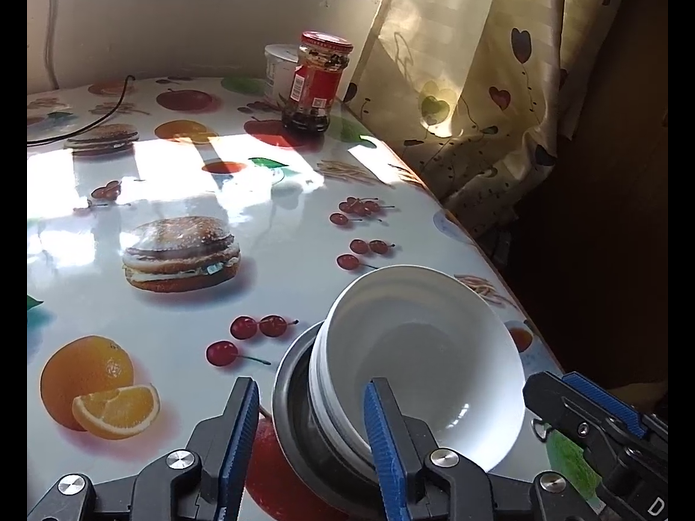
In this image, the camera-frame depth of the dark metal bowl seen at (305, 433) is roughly 6 inches.
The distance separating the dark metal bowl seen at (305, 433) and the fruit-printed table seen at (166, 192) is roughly 10 inches.
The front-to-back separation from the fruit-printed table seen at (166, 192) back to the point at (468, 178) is 13 inches.
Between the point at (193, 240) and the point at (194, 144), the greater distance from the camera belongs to the point at (194, 144).
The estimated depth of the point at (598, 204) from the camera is 32 inches.
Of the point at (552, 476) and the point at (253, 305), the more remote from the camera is the point at (253, 305).
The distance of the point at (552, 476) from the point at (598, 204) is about 39 inches.
